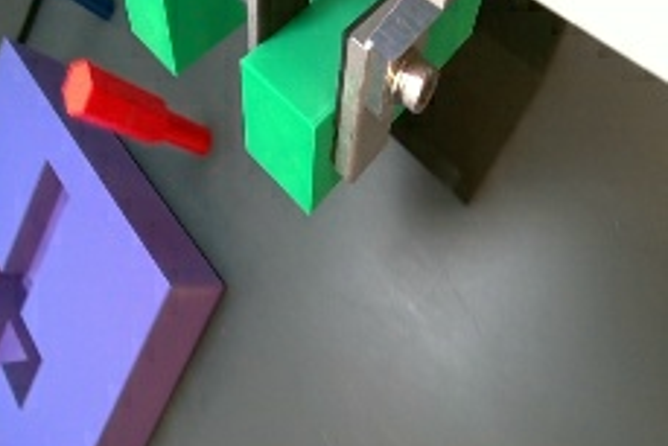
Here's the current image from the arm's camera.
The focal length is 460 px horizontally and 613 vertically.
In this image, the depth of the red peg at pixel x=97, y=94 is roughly 22.9 cm.
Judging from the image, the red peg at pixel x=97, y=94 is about 9.7 cm long.
